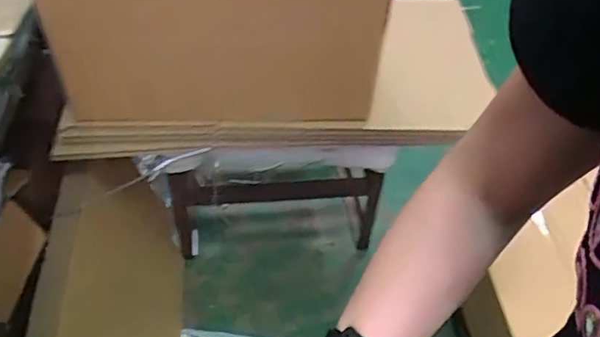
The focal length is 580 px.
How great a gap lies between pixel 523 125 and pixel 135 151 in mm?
962

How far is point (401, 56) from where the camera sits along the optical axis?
1.669 metres

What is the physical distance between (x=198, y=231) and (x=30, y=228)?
2.265 ft

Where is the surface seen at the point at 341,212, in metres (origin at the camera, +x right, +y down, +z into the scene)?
(0.132, 0.142, 1.850)

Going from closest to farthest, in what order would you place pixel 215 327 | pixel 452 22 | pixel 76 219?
1. pixel 76 219
2. pixel 215 327
3. pixel 452 22

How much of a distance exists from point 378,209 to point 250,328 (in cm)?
48.8

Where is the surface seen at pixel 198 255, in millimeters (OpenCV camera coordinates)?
(-297, 254, 1669)

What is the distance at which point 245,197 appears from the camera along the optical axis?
1527mm

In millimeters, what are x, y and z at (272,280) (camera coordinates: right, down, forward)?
(-82, 330, 1684)

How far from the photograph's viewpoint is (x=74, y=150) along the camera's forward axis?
3.789 feet

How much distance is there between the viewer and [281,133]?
1209 millimetres

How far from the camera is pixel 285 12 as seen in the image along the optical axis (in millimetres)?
951

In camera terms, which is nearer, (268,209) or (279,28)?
(279,28)

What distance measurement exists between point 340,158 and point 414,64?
47.9cm

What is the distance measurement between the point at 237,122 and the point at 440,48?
84.8 cm

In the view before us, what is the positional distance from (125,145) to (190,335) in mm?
571

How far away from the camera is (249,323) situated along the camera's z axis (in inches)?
61.93

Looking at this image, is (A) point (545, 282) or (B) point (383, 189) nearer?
(A) point (545, 282)

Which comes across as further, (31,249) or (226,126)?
(226,126)

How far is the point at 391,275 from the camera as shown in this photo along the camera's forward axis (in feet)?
1.335

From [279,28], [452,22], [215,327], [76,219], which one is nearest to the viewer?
[279,28]

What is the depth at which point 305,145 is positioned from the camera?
1.234 meters

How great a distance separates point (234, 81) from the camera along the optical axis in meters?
1.022
